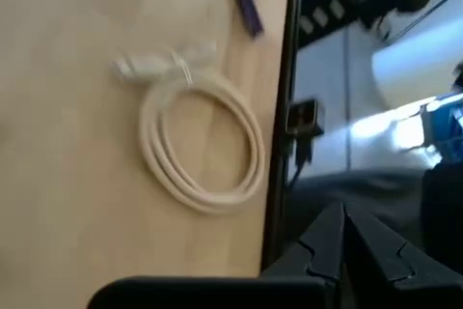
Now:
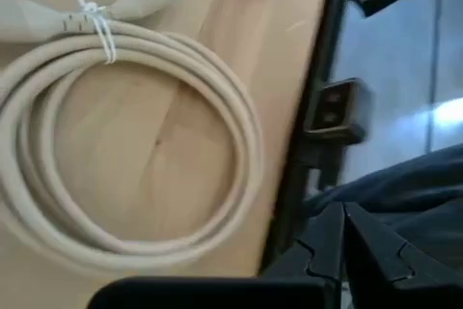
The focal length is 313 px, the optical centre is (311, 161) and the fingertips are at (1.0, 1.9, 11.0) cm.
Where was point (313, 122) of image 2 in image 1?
[287, 127]
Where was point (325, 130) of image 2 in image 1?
[297, 132]
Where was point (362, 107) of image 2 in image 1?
[320, 116]
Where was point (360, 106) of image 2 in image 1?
[320, 115]
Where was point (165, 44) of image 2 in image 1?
[214, 79]
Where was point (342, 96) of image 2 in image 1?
[307, 107]
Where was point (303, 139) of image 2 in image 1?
[281, 138]
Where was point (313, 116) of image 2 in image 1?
[286, 123]
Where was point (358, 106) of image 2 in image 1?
[319, 114]
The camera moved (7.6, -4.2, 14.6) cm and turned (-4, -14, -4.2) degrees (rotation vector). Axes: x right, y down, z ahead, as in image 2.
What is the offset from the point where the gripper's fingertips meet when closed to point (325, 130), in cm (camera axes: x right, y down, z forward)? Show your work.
Match in image 1: (297, 132)
Lens distortion: small
With the camera's turn undone = (297, 132) rotated by (4, 14, 4.2) degrees = (378, 111)
Shift in x = 378 - 325 = 53 px
Pixels from centre = 378 - 311 = 67 px
Depth = (focal length * move right - pixels from centre * move ahead) / shift = (313 * 7.6 - 67 * 14.6) / 53 = (2378.8 - 978.2) / 53 = 1400.6 / 53 = 26.4 cm
Right of the camera = (x - centre x) * depth / focal length = (325 - 311) * 26.4 / 313 = 1.2 cm
Down from the camera = (y - centre y) * depth / focal length = (130 - 161) * 26.4 / 313 = -2.6 cm
Offset = (right, down, depth) - fingertips = (1.2, -2.6, 26.4) - (1.0, 1.9, 11.0) = (0.2, -4.5, 15.4) cm
If I closed now, would that point be between the fingertips? no
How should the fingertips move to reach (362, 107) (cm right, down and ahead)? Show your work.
Match in image 1: (320, 116)
Lens distortion: small
With the camera's turn undone = (320, 116) rotated by (4, 14, 4.2) degrees = (404, 95)
Shift in x = 404 - 362 = 42 px
Pixels from centre = 404 - 311 = 93 px
Depth = (focal length * move right - pixels from centre * move ahead) / shift = (313 * 7.6 - 93 * 14.6) / 42 = (2378.8 - 1357.8) / 42 = 1021 / 42 = 24.3 cm
Right of the camera = (x - centre x) * depth / focal length = (362 - 311) * 24.3 / 313 = 4.0 cm
Down from the camera = (y - centre y) * depth / focal length = (107 - 161) * 24.3 / 313 = -4.2 cm
Offset = (right, down, depth) - fingertips = (4.0, -4.2, 24.3) - (1.0, 1.9, 11.0) = (3.0, -6.1, 13.3) cm
If I closed now, would that point be between the fingertips? no
